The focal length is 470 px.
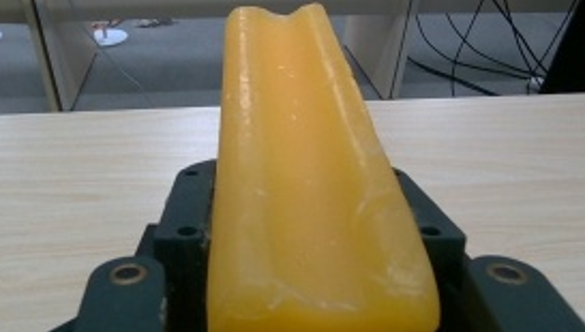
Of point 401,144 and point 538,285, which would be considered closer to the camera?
point 538,285

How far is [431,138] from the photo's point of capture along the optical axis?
359 millimetres

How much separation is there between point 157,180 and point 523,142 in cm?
27.0

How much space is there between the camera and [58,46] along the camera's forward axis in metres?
1.310

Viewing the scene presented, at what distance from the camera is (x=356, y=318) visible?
0.211ft

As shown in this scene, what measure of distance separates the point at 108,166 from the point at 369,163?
262 mm

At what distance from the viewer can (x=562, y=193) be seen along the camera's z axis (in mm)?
318

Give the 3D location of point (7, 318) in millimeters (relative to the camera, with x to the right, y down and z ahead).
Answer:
(-137, 73, 210)

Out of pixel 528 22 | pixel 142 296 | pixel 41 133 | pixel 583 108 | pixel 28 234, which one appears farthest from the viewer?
pixel 528 22

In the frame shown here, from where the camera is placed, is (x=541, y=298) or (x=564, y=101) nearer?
(x=541, y=298)

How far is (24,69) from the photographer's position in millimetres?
1607

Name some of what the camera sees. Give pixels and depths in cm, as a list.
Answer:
- yellow-orange block [311, 219]: 7.7 cm

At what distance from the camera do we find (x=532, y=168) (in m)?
0.338

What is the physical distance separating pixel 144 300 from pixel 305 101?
0.059m

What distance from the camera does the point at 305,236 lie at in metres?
0.074

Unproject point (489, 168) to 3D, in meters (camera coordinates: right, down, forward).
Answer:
(0.136, 0.001, 0.335)

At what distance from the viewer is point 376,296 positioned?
6.6 cm

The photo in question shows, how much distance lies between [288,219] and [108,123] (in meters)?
0.312
